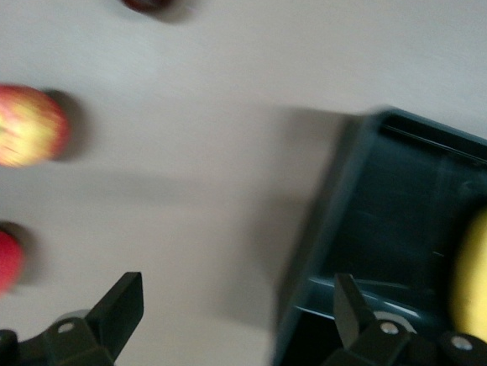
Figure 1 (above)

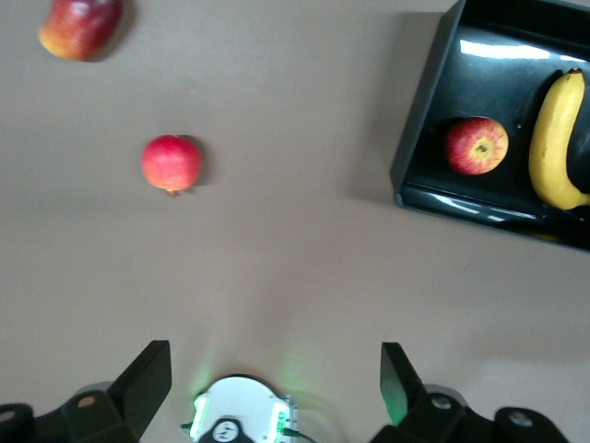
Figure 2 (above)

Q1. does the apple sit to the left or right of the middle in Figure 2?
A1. Right.

